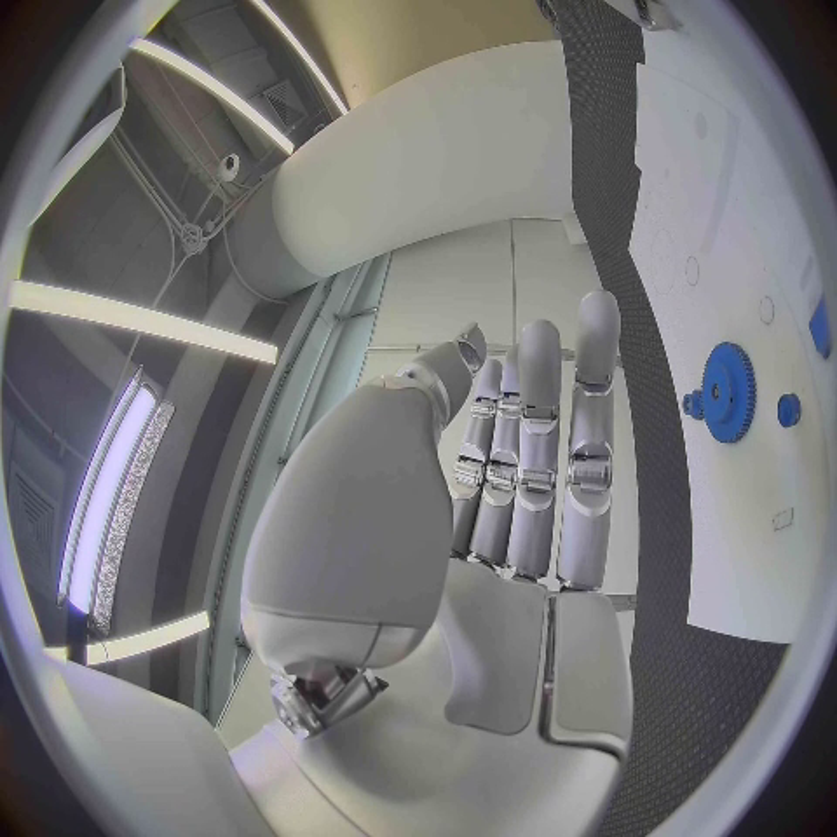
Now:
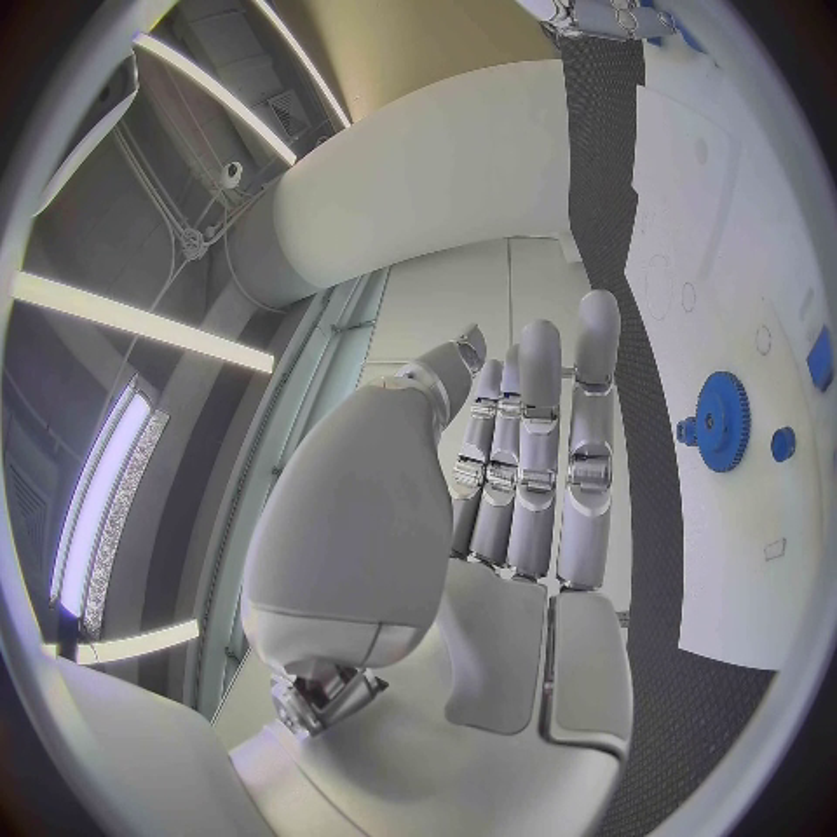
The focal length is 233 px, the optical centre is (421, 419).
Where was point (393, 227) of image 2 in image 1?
[393, 212]
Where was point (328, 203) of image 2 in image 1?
[328, 191]
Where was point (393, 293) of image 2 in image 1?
[395, 279]
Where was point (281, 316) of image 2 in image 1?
[283, 307]
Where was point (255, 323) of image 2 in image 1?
[257, 315]
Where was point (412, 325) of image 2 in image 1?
[415, 310]
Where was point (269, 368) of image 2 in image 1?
[273, 359]
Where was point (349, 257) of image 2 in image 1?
[350, 244]
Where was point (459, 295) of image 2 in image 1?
[462, 279]
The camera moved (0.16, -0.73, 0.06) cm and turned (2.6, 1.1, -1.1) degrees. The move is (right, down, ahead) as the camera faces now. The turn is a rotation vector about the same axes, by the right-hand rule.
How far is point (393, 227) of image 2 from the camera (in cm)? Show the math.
Match in image 1: (393, 212)
Lens distortion: too large to triangulate
Depth ~ 122.1 cm
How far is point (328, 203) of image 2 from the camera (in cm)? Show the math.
Match in image 1: (328, 191)
Lens distortion: too large to triangulate
Depth ~ 110.5 cm
